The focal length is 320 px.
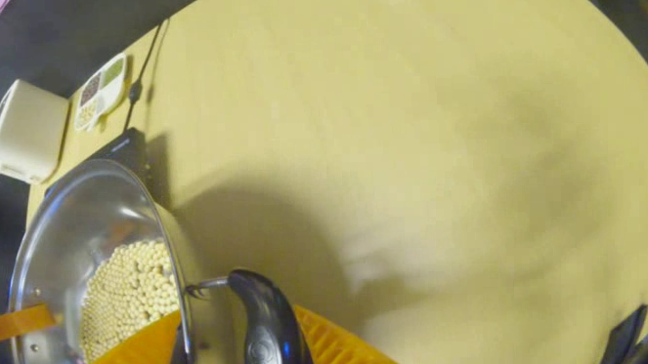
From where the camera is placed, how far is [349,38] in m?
0.339

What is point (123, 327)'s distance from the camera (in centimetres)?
19.0

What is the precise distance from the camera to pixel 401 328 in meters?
0.238

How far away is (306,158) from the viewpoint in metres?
0.309

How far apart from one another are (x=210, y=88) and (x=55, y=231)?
0.943ft

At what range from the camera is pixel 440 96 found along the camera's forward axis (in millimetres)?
287

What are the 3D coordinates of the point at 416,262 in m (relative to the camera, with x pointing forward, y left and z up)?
(0.253, -0.082, -0.074)

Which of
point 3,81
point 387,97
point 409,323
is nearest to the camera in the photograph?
point 409,323

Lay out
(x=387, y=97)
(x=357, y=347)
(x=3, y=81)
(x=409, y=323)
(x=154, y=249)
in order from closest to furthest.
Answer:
(x=357, y=347), (x=154, y=249), (x=409, y=323), (x=387, y=97), (x=3, y=81)

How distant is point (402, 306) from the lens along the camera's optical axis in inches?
9.60

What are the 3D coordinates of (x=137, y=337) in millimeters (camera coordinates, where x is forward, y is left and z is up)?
(97, 70, -73)

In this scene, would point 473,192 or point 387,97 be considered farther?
point 387,97

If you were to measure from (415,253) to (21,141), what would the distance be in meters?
0.690

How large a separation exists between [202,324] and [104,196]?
151 mm

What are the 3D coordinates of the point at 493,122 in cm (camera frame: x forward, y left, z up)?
(26.4, -16.5, 6.1)

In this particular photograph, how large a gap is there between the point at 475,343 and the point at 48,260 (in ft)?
1.309

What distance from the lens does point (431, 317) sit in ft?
0.765

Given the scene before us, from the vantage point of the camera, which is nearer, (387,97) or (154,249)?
(154,249)

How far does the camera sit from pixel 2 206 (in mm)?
614

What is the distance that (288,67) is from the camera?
356 millimetres

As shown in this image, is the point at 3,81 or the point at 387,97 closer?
the point at 387,97

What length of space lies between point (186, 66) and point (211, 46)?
55 mm

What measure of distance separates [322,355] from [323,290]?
6.89 inches
